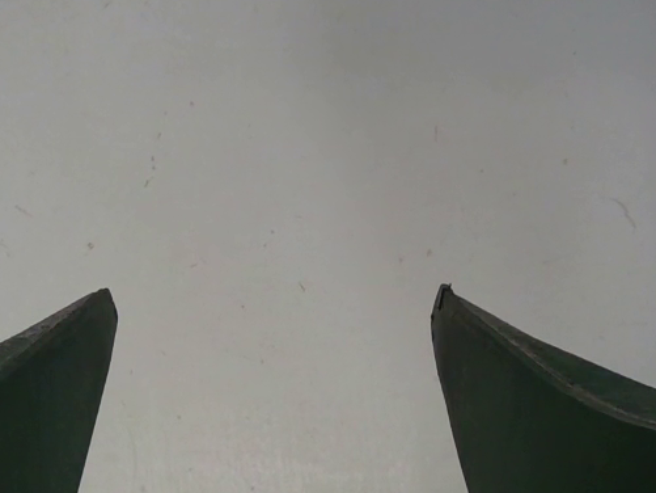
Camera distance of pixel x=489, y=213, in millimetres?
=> Roughly 320 millimetres.
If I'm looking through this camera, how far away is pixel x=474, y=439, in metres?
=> Its depth is about 0.122 metres.
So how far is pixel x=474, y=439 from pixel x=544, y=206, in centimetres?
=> 22.0 centimetres
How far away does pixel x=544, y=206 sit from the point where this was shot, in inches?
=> I'd say 12.4 inches.
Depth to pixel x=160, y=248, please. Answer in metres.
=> Maybe 0.352 metres.
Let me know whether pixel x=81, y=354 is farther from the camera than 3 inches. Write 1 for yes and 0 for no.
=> 1
